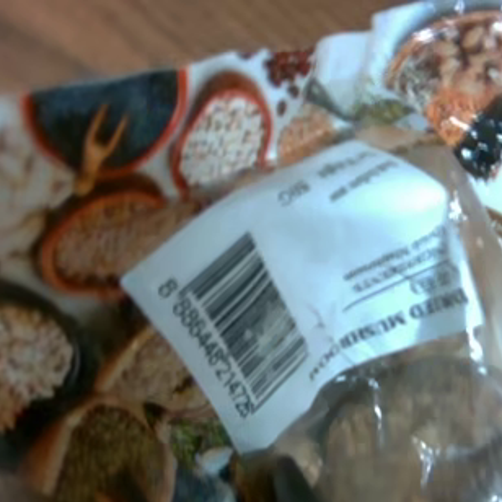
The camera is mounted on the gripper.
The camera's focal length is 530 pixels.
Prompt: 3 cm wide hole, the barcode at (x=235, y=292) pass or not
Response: Yes

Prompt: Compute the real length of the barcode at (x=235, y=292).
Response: Approx. 2.5 cm

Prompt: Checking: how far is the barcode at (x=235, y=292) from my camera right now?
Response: Approx. 9.5 cm

